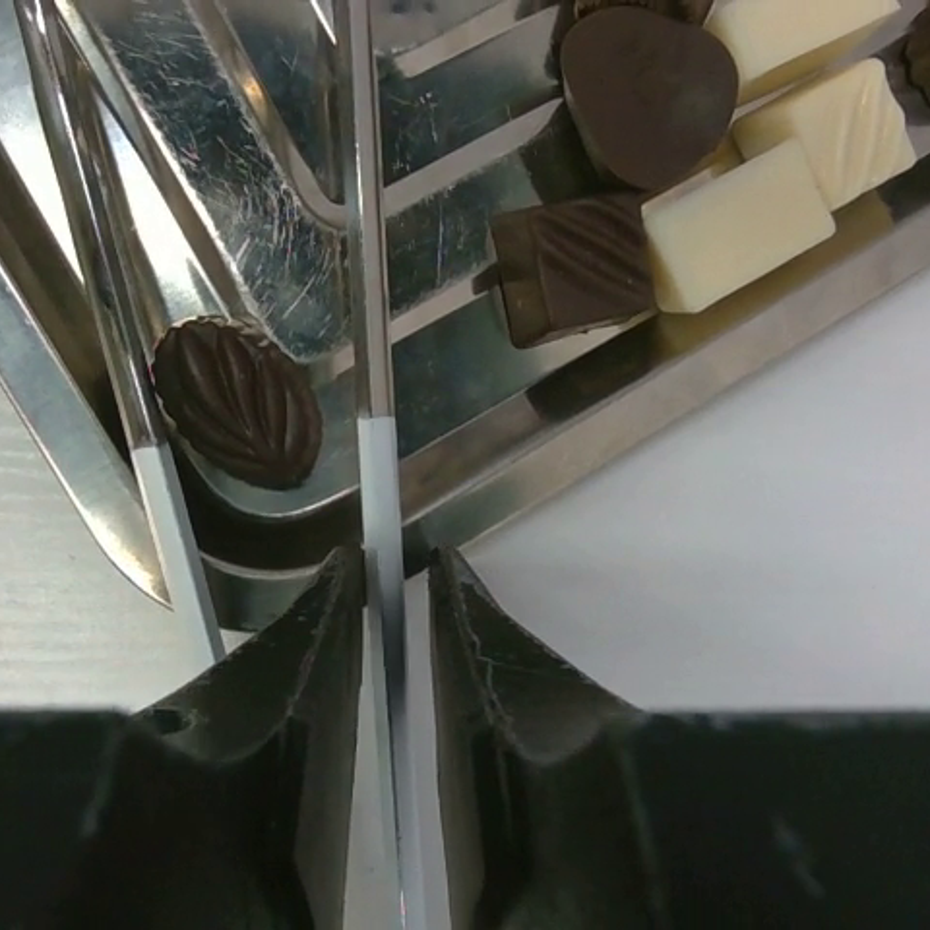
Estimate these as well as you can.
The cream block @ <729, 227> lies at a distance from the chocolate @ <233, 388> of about 3.9 in.
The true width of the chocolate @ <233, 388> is 0.9 in.
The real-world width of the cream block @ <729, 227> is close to 0.8 in.
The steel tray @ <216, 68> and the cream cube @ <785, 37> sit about 4.2 in from each other.
